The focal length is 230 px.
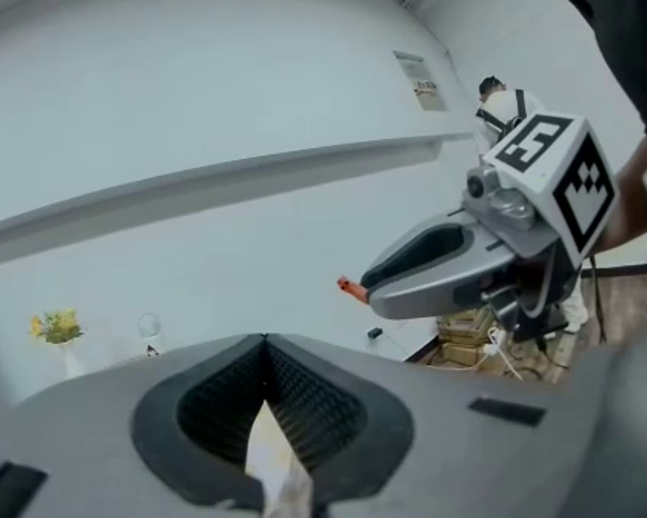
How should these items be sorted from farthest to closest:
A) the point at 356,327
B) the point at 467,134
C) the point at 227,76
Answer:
the point at 467,134
the point at 356,327
the point at 227,76

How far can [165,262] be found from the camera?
2.858 feet

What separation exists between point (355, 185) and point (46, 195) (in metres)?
1.548

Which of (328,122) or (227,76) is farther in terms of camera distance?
(328,122)

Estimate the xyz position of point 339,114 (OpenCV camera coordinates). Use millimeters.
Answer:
(122, -773, 1136)

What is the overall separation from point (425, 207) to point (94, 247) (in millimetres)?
1998

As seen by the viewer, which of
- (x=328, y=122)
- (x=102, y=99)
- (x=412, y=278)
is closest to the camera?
(x=412, y=278)

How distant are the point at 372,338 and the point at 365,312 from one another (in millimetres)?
161

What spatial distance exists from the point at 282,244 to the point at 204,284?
42.3 cm

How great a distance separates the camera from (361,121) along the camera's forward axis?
1209 mm

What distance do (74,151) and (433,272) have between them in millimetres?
1195

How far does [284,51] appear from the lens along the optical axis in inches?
38.45

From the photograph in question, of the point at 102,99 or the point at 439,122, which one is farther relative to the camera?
the point at 439,122

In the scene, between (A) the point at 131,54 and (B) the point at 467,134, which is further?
(B) the point at 467,134

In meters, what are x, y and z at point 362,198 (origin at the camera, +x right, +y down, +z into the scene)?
(0.240, -0.353, 1.374)

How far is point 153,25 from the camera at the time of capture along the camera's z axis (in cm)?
60.7

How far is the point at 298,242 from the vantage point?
1174 mm

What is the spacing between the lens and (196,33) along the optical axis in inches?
28.75

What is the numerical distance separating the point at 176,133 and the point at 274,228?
25.25 inches

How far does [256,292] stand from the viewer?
1079 mm

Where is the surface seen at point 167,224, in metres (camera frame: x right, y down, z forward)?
(-0.687, -0.137, 0.866)

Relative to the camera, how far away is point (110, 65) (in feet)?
1.767

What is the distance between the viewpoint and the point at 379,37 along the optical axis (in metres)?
1.375
